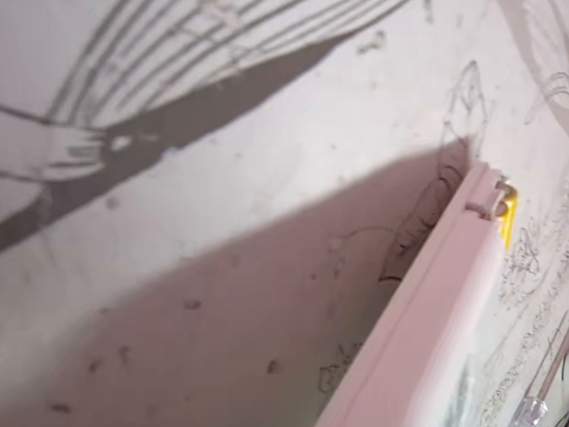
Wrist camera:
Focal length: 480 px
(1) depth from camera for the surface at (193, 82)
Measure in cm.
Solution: Roughly 7.8cm from the viewpoint.
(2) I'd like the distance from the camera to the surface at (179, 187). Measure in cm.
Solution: Roughly 8.1cm.
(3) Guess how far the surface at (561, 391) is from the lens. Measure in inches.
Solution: About 15.9in.
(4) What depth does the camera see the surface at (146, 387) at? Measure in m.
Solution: It's roughly 0.085m from the lens.
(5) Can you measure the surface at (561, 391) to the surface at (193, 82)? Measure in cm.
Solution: Just about 45.3cm.
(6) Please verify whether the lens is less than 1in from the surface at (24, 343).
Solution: No
